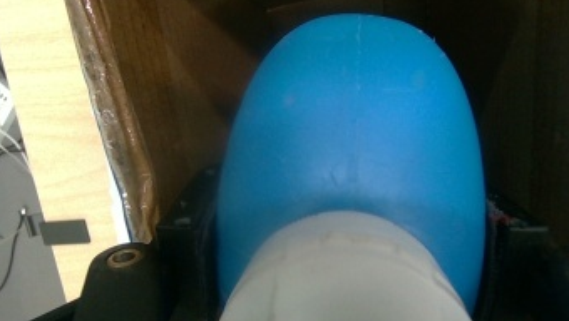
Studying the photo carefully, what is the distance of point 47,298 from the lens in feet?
3.955

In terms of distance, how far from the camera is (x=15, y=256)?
46.58 inches

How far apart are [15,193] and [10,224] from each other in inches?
4.45

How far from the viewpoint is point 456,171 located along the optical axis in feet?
0.239

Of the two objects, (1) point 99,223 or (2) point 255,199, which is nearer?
(2) point 255,199

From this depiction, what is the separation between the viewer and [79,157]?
1.004 feet

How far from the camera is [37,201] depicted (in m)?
1.122

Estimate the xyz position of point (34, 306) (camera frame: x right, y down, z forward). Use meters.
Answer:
(-0.831, 0.488, 1.222)

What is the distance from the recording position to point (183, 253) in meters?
0.073

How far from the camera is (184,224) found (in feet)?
0.241

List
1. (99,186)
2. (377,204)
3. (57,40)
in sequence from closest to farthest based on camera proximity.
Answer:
1. (377,204)
2. (57,40)
3. (99,186)

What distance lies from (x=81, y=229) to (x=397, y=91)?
0.328 m

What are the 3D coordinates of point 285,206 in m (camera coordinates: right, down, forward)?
(0.000, 0.009, 0.072)

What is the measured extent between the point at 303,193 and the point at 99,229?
30.5 centimetres

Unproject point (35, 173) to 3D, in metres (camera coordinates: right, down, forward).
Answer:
(-0.212, 0.011, 0.316)

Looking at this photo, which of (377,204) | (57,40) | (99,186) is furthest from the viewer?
(99,186)

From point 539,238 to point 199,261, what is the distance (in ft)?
0.223

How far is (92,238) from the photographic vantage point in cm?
32.4

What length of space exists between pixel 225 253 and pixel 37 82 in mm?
292

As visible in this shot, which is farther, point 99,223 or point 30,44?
point 99,223

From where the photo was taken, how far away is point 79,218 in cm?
32.1

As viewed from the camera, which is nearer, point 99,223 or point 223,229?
point 223,229
